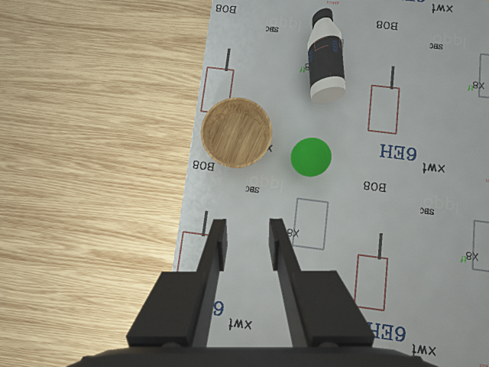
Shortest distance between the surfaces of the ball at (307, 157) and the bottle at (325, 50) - 67mm
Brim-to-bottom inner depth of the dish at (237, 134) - 29mm
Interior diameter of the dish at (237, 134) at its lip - 97mm
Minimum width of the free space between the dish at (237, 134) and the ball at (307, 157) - 34mm
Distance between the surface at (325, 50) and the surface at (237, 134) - 173mm
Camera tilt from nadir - 5 degrees
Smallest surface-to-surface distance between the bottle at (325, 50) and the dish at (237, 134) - 77mm
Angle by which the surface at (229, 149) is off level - 0 degrees
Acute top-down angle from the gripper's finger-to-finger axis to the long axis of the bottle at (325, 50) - 89 degrees
